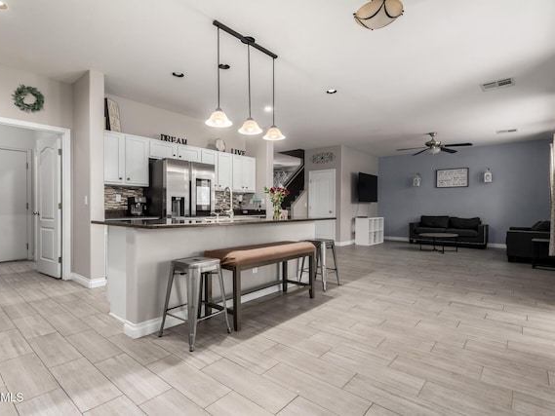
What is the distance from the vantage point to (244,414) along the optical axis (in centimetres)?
164

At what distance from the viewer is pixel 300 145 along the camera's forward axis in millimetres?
8757

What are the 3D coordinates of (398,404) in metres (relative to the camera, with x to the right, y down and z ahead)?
(0.67, 1.10, 1.76)

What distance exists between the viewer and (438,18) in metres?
2.90

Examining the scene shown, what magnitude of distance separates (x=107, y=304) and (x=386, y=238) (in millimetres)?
9002

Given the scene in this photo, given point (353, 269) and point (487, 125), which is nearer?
point (353, 269)

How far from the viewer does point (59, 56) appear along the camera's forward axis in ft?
11.6

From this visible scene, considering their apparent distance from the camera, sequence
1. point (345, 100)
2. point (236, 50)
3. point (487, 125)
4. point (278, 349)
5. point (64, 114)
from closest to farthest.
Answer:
point (278, 349)
point (236, 50)
point (64, 114)
point (345, 100)
point (487, 125)

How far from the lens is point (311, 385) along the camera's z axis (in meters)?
1.93

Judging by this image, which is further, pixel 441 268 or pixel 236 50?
pixel 441 268

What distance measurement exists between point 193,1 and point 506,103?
519 cm

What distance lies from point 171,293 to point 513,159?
944 cm

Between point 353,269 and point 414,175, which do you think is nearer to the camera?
point 353,269

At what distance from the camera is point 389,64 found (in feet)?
12.5

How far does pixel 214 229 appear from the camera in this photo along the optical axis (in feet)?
10.4

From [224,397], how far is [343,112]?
5.05 m

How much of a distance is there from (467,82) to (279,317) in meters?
4.02

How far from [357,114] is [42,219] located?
18.4 ft

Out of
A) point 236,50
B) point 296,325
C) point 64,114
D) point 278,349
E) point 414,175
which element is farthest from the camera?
point 414,175

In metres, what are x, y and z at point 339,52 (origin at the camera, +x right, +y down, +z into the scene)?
(0.69, -1.75, 3.51)

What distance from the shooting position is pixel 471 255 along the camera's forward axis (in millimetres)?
7189

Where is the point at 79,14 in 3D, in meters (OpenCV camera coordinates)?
(-1.79, -1.75, 2.74)

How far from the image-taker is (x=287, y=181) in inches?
422
